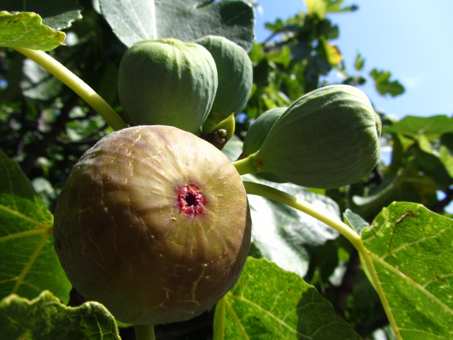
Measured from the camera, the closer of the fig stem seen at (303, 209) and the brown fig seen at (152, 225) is the brown fig.
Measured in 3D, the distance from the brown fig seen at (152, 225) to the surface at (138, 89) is two inches.
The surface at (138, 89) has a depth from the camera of eight inches.
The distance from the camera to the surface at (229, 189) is seven inches.
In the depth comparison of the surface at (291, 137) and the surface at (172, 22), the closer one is the surface at (291, 137).
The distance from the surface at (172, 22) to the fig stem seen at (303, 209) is four inches.
